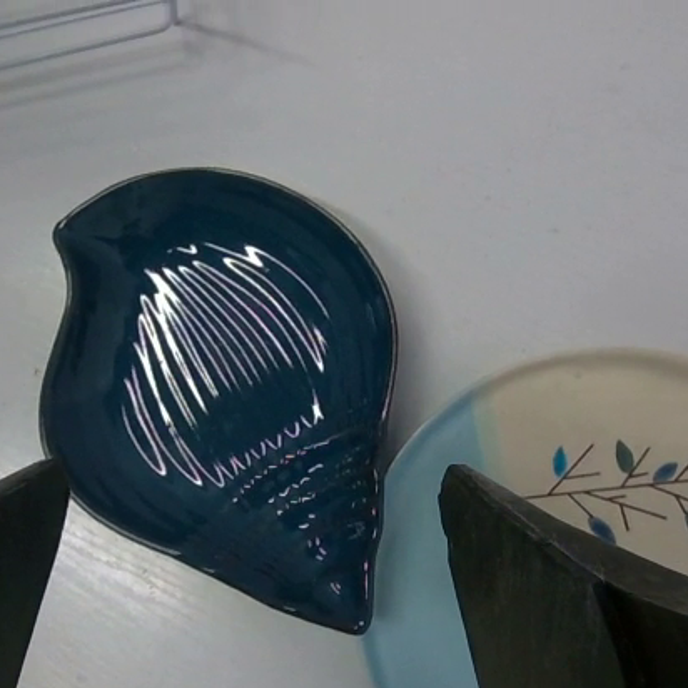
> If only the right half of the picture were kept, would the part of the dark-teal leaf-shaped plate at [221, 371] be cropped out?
Yes
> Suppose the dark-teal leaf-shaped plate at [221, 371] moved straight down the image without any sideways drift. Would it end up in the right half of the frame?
No
